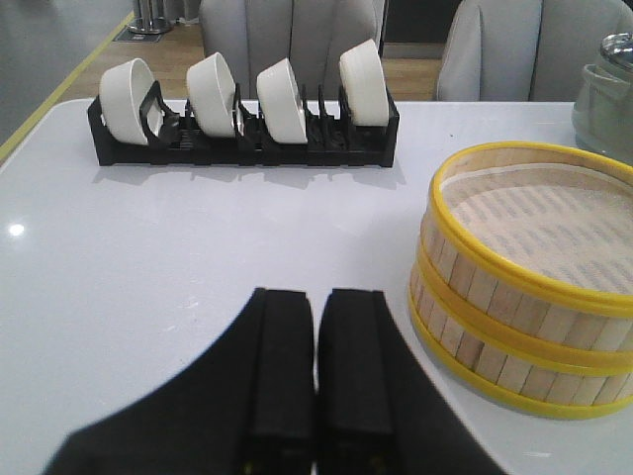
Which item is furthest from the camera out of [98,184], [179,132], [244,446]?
[179,132]

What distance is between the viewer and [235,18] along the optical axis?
1.43 metres

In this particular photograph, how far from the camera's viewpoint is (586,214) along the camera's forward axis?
1.484 ft

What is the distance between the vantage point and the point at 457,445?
70 millimetres

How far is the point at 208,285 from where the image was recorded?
1.591 ft

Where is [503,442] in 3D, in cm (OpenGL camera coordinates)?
(14.0, -17.1, -36.8)

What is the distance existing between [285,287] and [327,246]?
8.0 centimetres

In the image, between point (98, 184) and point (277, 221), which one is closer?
point (277, 221)

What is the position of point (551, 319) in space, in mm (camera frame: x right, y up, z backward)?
(159, -71, -333)

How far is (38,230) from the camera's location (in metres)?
0.55

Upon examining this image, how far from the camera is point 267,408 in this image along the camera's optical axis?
7.5 cm

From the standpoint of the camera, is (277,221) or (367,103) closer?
(277,221)

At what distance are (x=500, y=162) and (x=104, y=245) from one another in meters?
0.43

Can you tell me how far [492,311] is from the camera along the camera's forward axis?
359mm

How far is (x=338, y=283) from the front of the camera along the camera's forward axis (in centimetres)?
49.8

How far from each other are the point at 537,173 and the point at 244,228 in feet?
1.05

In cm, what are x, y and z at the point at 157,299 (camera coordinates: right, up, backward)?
(-15.3, -8.0, -46.7)

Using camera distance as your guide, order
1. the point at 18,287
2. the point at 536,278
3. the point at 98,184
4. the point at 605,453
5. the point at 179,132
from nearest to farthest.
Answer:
the point at 536,278
the point at 605,453
the point at 18,287
the point at 98,184
the point at 179,132

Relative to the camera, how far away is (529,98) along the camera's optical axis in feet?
3.60

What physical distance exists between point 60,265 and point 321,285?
26.8 cm

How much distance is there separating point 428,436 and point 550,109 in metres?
0.94

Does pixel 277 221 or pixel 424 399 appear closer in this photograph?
pixel 424 399

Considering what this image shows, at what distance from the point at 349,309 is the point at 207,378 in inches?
1.44
